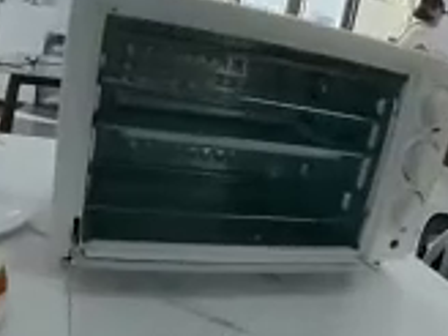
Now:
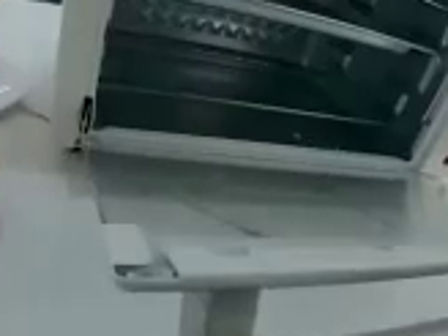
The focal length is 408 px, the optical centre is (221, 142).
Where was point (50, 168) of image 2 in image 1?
[51, 272]
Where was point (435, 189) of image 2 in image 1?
[381, 272]
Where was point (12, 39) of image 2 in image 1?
[20, 172]
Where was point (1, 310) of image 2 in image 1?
out of view
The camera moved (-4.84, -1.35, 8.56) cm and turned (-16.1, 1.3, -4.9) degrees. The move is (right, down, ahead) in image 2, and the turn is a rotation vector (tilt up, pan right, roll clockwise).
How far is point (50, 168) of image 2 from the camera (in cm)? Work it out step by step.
In image 1: (51, 272)
Lens distortion: too large to triangulate
Estimated depth ≈ 29.4 cm
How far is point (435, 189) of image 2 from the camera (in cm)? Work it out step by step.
In image 1: (381, 272)
Lens distortion: too large to triangulate
Estimated depth ≈ 43.2 cm
